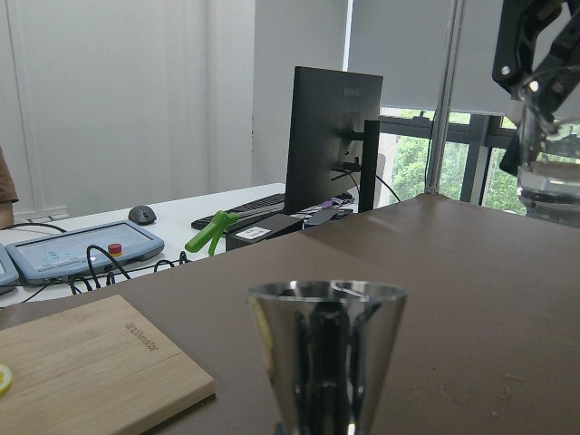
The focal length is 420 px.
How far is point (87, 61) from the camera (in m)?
2.337
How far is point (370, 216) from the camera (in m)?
1.070
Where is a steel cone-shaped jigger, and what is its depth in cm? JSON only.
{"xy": [327, 333], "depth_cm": 10.7}
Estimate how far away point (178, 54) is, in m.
2.565
